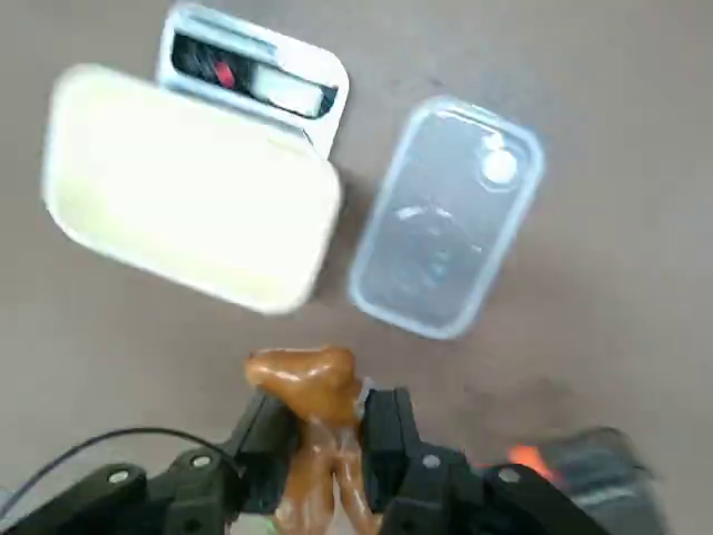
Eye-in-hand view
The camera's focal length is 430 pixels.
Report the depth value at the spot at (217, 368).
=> Approx. 17.0 inches
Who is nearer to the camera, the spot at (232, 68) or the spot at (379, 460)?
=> The spot at (379, 460)
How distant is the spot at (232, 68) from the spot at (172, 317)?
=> Approx. 9.3 inches
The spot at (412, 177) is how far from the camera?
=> Approx. 14.0 inches
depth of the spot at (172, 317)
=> Approx. 16.6 inches
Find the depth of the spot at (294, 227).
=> Approx. 12.9 inches
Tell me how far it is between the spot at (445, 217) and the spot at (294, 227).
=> Approx. 4.9 inches
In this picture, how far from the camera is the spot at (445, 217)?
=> Approx. 14.2 inches
